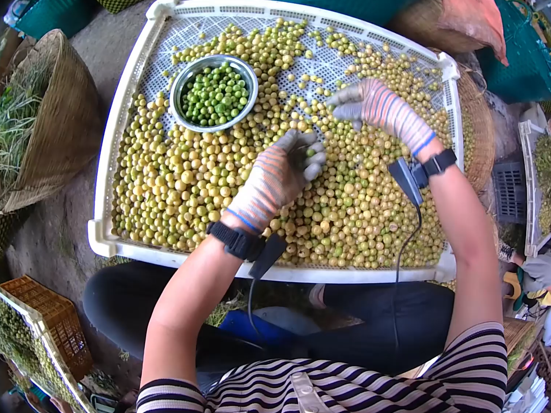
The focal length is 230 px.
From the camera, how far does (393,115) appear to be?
10.00 inches

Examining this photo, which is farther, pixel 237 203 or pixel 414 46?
pixel 414 46

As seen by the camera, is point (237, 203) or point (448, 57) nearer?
point (237, 203)

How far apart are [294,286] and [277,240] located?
1.454 ft

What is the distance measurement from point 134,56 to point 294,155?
1.372ft

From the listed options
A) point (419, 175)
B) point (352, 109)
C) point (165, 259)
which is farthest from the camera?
point (165, 259)

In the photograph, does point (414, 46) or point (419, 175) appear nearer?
point (419, 175)

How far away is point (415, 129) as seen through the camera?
0.244 m

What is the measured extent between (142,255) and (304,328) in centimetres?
42.6

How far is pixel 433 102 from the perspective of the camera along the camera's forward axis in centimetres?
43.5

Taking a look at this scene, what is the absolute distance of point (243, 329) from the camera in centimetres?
49.3

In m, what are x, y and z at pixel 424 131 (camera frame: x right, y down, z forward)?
(0.198, -0.101, 0.239)

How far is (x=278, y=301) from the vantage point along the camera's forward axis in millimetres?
676

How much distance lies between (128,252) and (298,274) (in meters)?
0.319

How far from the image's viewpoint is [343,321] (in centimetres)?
76.8

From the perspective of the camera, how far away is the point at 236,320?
0.502 meters

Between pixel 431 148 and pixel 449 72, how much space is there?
0.436m

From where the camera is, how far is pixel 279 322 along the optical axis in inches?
20.33

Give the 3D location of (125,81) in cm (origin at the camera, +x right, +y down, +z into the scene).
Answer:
(-31.6, -25.7, 33.7)

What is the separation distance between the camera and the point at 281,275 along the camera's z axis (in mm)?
381

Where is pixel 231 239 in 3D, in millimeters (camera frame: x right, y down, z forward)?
(-53, 41, 270)

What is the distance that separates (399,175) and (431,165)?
0.050 metres

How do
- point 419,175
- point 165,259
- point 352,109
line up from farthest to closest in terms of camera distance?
point 165,259 → point 352,109 → point 419,175
